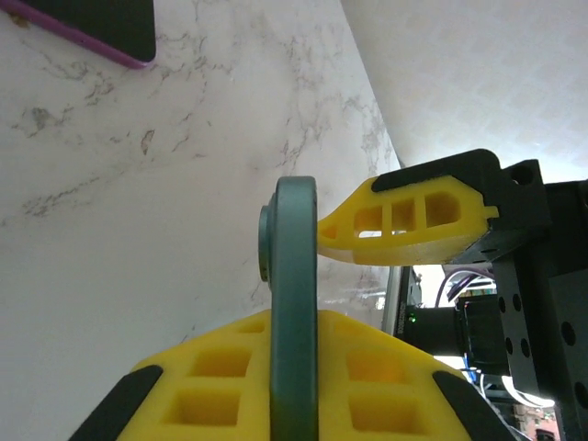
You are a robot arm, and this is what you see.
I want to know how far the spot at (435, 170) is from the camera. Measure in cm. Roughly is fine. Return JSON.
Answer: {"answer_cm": 11}
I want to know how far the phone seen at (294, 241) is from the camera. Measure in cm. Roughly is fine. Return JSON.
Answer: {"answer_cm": 6}
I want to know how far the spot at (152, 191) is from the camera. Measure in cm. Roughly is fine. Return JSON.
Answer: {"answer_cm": 17}
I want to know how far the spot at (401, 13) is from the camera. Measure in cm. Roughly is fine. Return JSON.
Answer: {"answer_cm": 50}
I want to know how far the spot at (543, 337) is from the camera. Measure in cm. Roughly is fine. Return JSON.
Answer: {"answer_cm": 12}
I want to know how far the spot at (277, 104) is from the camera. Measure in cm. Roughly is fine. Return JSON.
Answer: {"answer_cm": 28}
